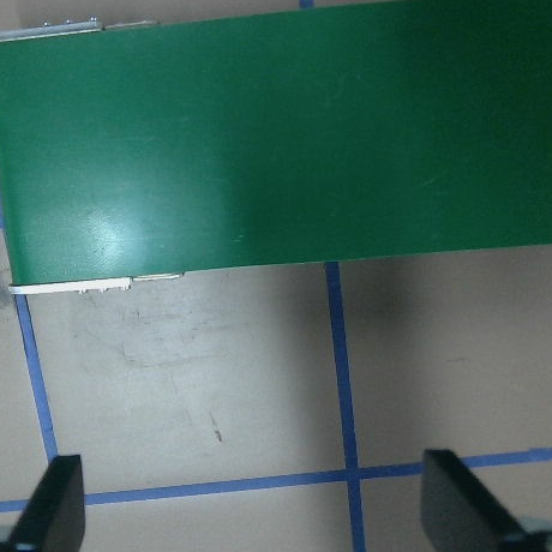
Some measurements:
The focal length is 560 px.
Question: By how much, and which way, is the green conveyor belt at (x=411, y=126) off to the side of the gripper?
(A) left by 4.4 in
(B) right by 4.4 in
Answer: B

Question: I need the approach-axis distance from the fingertips to the green conveyor belt.
(A) 12.3 in
(B) 7.4 in
Answer: B

Question: wrist cam says up or down from the gripper's centerline for the green conveyor belt?
(A) up
(B) down
Answer: A

